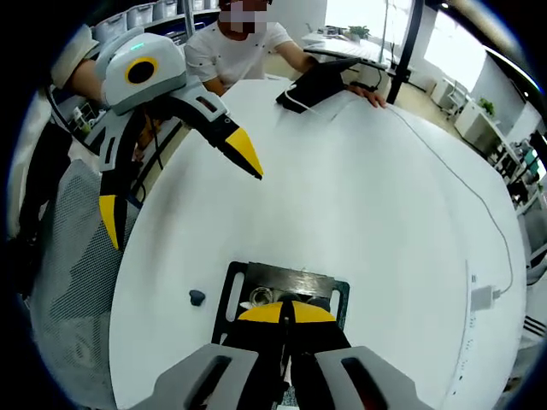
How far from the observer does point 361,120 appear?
0.339 m

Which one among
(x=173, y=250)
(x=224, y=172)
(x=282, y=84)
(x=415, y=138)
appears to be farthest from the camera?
(x=282, y=84)

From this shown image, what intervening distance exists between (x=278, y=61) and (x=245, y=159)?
3.701 m

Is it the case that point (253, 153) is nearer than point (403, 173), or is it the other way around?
point (253, 153)

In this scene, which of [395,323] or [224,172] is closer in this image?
[395,323]

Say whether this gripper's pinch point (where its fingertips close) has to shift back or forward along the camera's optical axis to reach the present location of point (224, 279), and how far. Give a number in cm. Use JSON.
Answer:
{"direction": "forward", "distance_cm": 6.5}

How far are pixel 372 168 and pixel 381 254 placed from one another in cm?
14.6

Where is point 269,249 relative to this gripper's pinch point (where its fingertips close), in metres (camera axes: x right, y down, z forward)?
(-0.019, -0.023, 0.083)

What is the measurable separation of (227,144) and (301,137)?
19.2 cm

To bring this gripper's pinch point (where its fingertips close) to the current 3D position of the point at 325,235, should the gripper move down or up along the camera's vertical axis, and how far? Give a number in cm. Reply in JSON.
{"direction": "up", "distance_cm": 3.9}

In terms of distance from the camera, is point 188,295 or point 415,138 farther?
point 415,138

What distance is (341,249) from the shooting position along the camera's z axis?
0.209 metres

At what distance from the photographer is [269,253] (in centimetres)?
20.7

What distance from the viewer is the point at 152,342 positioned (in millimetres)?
145

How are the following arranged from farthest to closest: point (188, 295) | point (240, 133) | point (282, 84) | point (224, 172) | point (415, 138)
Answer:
point (282, 84), point (415, 138), point (224, 172), point (188, 295), point (240, 133)

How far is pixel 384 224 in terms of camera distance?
225 mm

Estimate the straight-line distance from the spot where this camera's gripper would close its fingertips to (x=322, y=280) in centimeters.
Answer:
4.3

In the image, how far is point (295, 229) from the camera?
221mm

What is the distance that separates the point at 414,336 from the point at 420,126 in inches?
20.38

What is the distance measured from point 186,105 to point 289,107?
0.878 ft

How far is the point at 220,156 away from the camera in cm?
27.7

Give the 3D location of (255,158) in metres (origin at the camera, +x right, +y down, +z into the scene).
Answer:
(-0.024, -0.052, 0.155)

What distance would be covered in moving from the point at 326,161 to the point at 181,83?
23.1 centimetres

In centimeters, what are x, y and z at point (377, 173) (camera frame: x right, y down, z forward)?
(15.7, -7.1, 26.6)

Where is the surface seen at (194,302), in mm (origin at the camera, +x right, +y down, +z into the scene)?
(-98, 96, 168)

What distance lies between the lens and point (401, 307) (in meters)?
0.172

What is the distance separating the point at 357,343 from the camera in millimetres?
156
